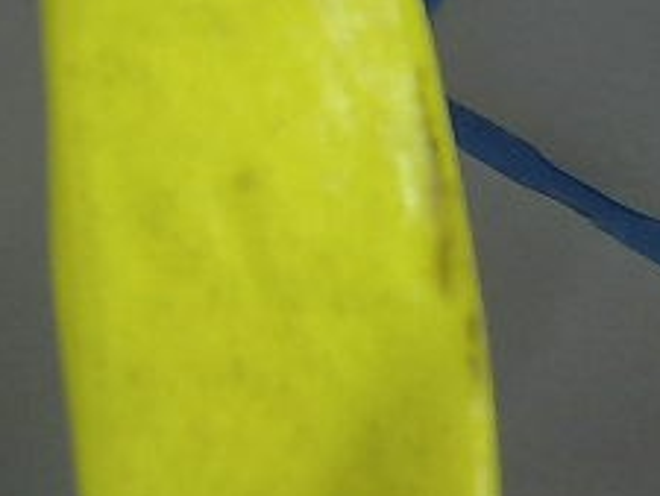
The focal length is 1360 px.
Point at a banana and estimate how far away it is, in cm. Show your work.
Position in the image: (259, 242)
Edges: (50, 181), (449, 135)
Size in the image = √((449 - 50)² + (181 - 135)²) = 402 px
Actual size ≈ 3.9 cm
Distance = focal length × actual size / size in the image = 1360 × 3.9 / 402 = 13.2 cm
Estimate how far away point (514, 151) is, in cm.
34.0
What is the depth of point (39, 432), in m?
0.354
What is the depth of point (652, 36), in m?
0.339
